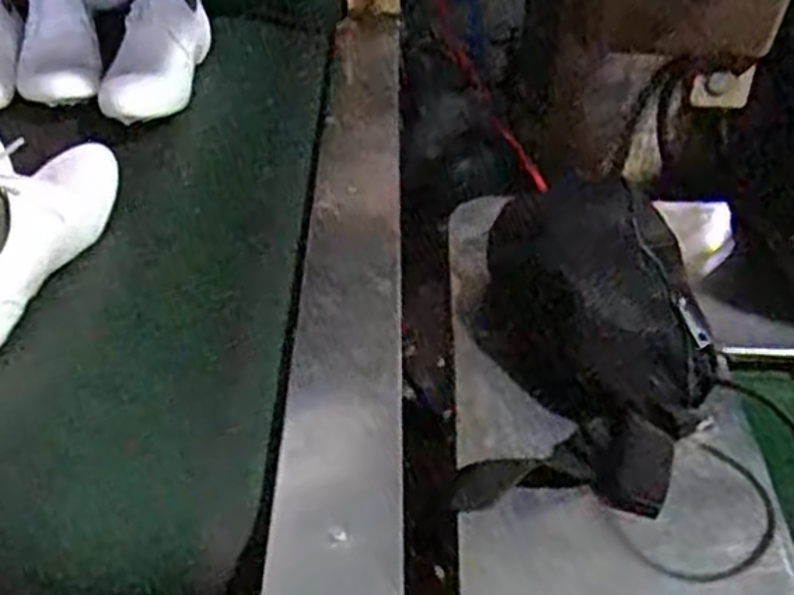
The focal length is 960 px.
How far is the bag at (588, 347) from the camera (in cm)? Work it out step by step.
Edges: (615, 177), (615, 508)
Actual span: about 24.5 cm
Span in the image = 508 - 177 = 331 px
Distance from the camera = focal length * actual span / span in the image = 960 * 24.5 / 331 = 71.1 cm
